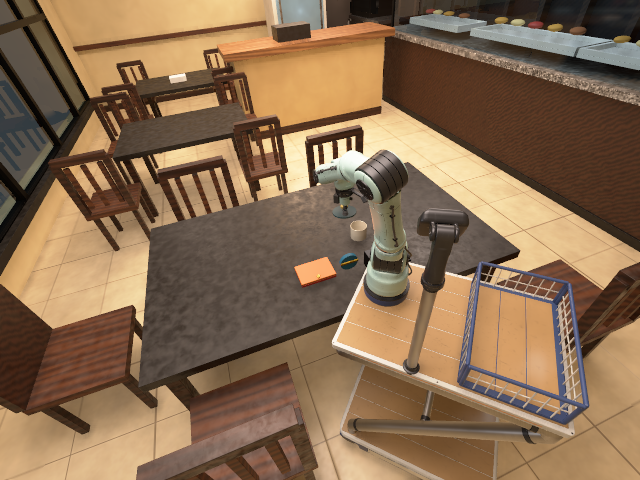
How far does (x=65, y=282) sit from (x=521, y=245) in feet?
13.023

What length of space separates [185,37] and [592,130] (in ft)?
21.724

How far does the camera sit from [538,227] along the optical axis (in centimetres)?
282.6

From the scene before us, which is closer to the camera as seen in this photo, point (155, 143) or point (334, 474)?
point (334, 474)

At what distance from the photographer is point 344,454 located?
1645 millimetres

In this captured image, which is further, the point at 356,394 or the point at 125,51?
the point at 125,51

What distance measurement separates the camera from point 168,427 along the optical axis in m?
1.807

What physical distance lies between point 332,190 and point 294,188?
60.62 inches

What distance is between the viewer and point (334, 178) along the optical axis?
0.924m

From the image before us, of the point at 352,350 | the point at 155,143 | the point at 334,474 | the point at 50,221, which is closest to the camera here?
the point at 352,350

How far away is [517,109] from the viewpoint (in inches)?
125.97

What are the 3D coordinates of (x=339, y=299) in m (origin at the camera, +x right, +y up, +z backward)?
(0.091, -0.277, -1.457)

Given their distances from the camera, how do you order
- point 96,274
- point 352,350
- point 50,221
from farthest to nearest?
1. point 50,221
2. point 96,274
3. point 352,350

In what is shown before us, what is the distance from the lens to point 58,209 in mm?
3604

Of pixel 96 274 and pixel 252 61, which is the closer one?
pixel 96 274

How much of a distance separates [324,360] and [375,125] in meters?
3.815

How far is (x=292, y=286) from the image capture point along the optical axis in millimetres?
1536

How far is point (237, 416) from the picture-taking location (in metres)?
1.401

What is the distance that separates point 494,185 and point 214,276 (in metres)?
3.081

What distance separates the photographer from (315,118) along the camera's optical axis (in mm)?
4797

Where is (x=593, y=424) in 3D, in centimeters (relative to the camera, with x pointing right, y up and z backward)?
(145.2, -98.0, -166.3)

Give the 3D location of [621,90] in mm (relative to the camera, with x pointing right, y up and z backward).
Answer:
(2224, 1103, -2311)

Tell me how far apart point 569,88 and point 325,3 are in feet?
14.785
